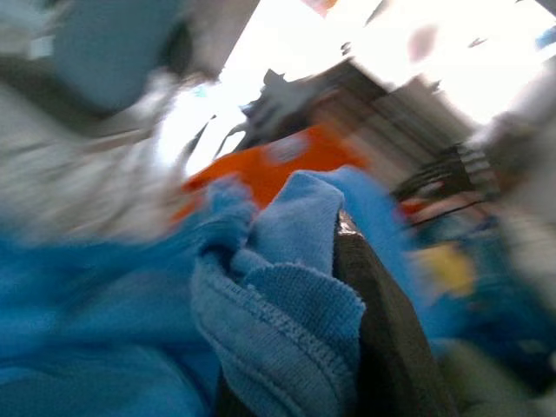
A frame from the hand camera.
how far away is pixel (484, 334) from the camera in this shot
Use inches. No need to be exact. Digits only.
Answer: 35
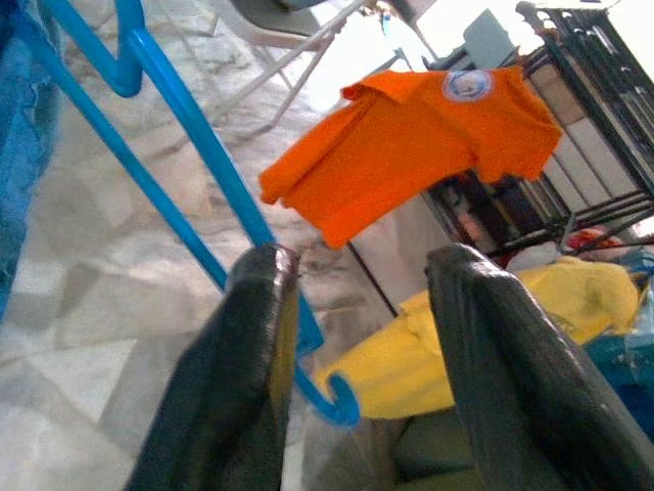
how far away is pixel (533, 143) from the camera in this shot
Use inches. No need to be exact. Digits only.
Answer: 30
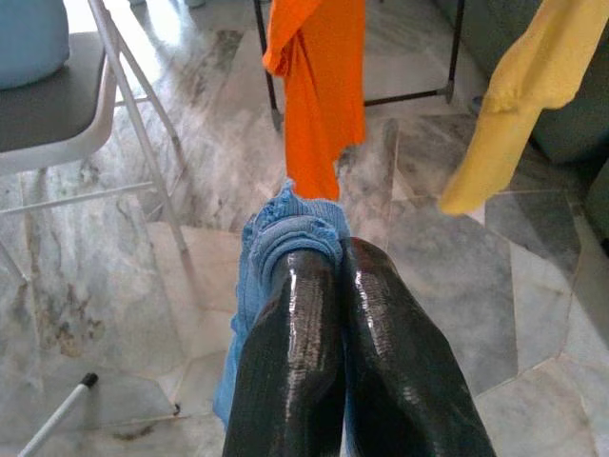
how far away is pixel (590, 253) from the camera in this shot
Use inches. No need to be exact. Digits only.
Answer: 35
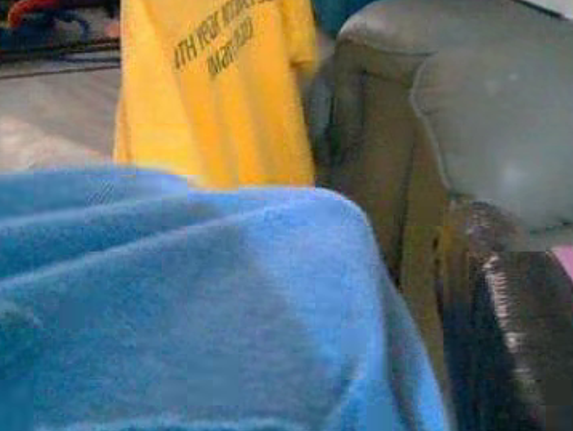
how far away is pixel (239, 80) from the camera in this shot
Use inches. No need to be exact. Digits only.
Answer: 29
